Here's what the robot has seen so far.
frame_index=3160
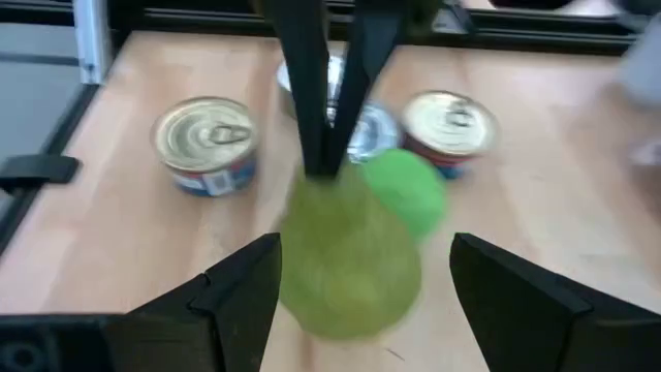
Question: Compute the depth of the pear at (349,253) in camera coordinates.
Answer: I'd estimate 140 millimeters.

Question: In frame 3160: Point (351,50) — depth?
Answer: 110 millimeters or so.

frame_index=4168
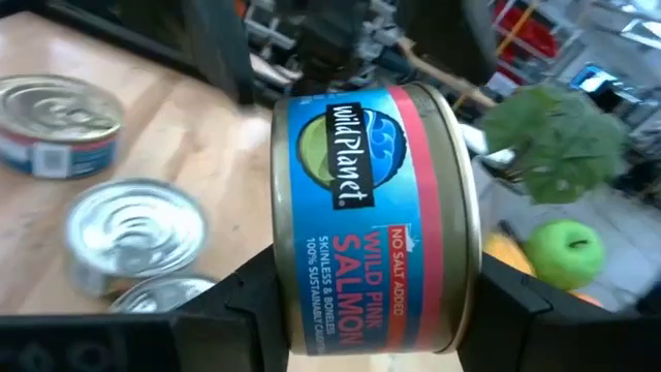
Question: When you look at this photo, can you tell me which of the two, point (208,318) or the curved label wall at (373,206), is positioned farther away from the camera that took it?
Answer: I think the curved label wall at (373,206).

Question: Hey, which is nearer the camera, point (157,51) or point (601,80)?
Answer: Point (157,51) is in front.

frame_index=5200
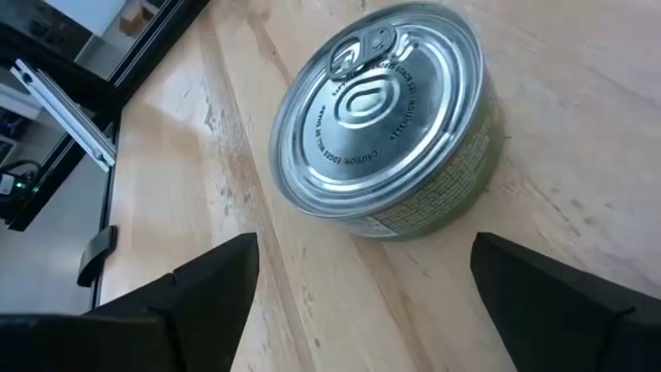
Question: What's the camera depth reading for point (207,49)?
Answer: That's 374 millimeters.

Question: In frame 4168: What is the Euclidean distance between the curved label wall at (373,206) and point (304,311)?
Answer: About 28 millimeters, straight-line.

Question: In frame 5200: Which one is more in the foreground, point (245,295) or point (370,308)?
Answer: Point (245,295) is in front.

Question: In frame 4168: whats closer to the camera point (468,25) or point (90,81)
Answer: Looks like point (468,25).

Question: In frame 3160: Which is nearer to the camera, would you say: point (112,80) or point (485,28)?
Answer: Point (112,80), I think.

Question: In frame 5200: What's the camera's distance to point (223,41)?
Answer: Approximately 355 millimeters.

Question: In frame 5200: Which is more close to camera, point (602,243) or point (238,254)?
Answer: The closer one is point (238,254).

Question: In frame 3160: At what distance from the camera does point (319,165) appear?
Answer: Somewhere near 121 millimeters.

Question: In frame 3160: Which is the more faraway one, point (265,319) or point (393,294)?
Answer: It would be point (393,294).

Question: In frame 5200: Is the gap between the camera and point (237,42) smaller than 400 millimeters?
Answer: yep

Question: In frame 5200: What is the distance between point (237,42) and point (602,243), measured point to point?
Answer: Around 333 millimeters, point to point.

